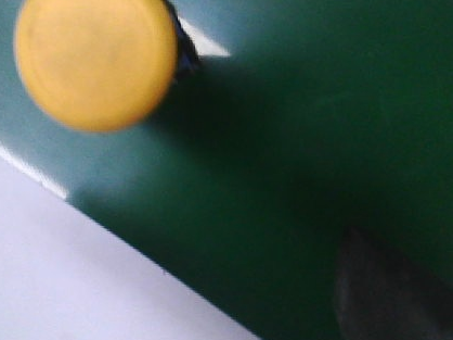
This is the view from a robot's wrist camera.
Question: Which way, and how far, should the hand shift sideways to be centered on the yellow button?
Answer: Should be 13 mm left.

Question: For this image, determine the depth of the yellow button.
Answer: About 94 mm from the camera.

